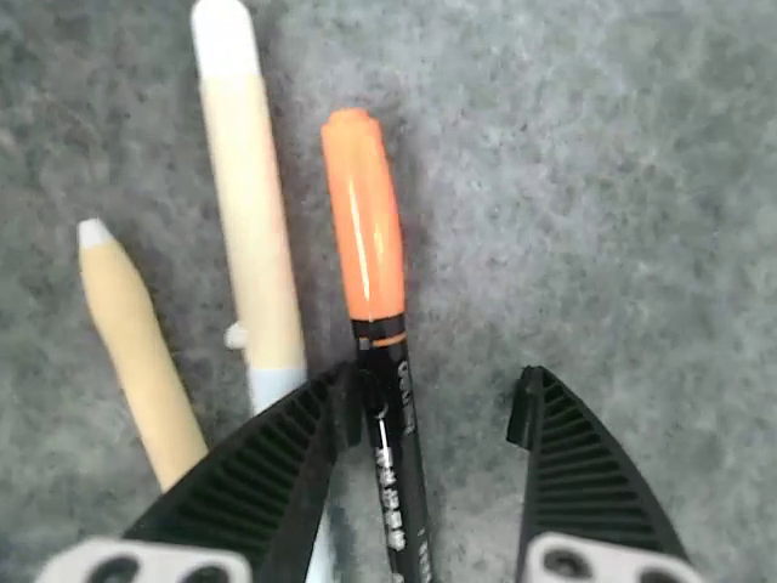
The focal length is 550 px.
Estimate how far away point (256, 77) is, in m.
0.107
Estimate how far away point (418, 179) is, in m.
0.121
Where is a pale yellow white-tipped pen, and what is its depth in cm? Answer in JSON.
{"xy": [123, 329], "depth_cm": 11.2}
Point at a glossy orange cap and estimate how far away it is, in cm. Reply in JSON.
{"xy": [366, 243], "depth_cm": 10.8}
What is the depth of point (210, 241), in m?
0.119
